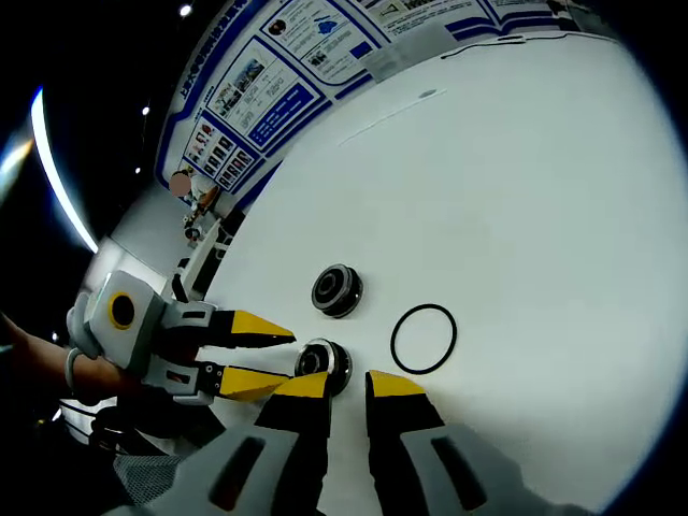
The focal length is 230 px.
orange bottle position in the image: Not in this picture.
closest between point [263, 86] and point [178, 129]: point [263, 86]
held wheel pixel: [324, 364]
